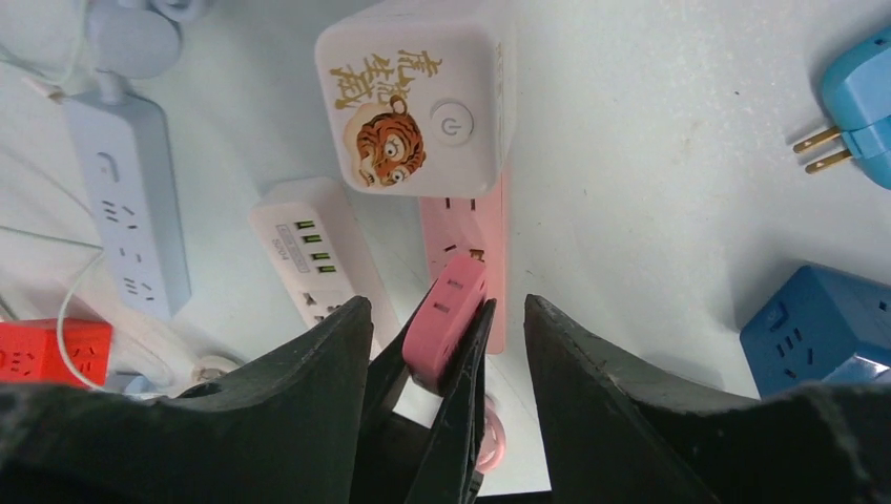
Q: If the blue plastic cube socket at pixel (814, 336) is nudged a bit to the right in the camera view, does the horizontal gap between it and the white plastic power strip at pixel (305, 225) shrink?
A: no
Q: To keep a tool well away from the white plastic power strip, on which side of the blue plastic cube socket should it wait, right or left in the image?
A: right
